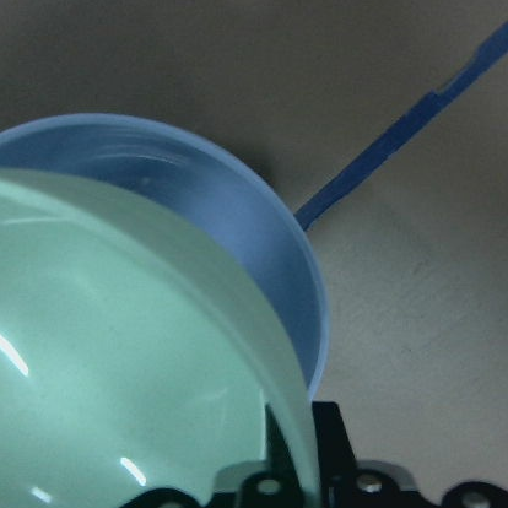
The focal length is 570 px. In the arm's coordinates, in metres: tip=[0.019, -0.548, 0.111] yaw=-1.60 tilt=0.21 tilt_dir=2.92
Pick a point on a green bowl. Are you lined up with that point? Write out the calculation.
Green bowl: at (70, 355)
Going straight down, the gripper lands at: (297, 345)
Error right in the picture ≈ -0.077 m
Error up in the picture ≈ 0.007 m
Picture right, in the arm's axes = (cos(yaw), sin(yaw)) = (cos(-1.60), sin(-1.60)) = (-0.029, -1.000)
Picture up, in the arm's axes = (-sin(yaw), cos(yaw)) = (1.000, -0.029)
Move = error right × picture right + error up × picture up = -0.077 × (-0.029, -1.000) + 0.007 × (1.000, -0.029) = (0.009, 0.077) m
Goal = tip + move = (0.019, -0.548) + (0.009, 0.077) = (0.028, -0.471) m
Length of the move = √(0.009² + 0.077²) = 0.078 m
Lined up (within 0.02 m)? 0.078 ≥ 0.02, so no
